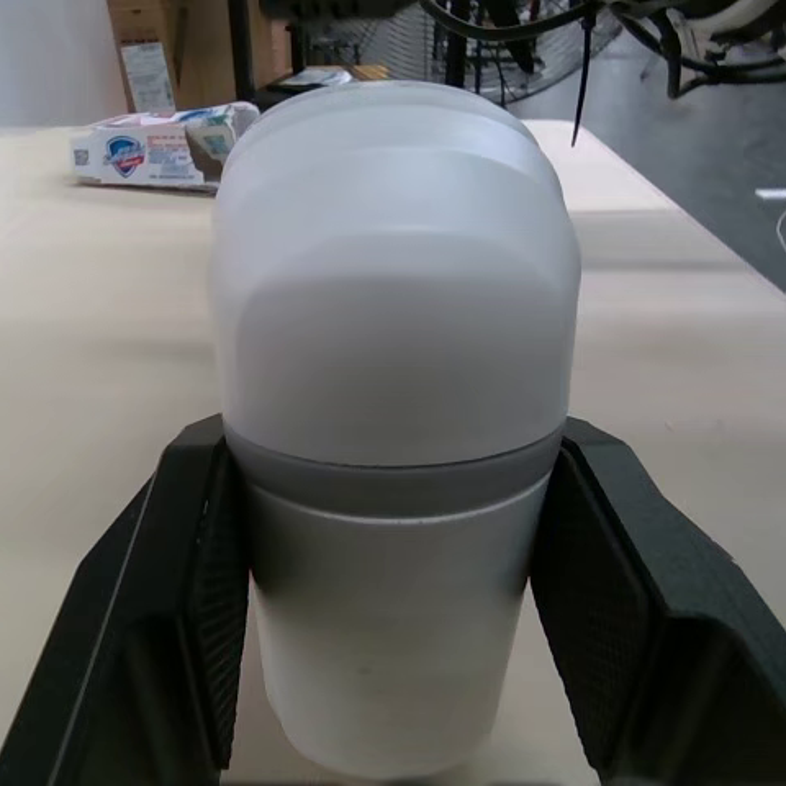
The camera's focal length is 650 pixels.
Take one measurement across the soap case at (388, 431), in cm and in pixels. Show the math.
Actual size ≈ 3.9 cm
Edges: (225, 431), (562, 431)
Apparent size = 562 - 225 = 337 px
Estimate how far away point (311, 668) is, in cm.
8.7
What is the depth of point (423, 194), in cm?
6.5
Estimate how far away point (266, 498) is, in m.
0.075
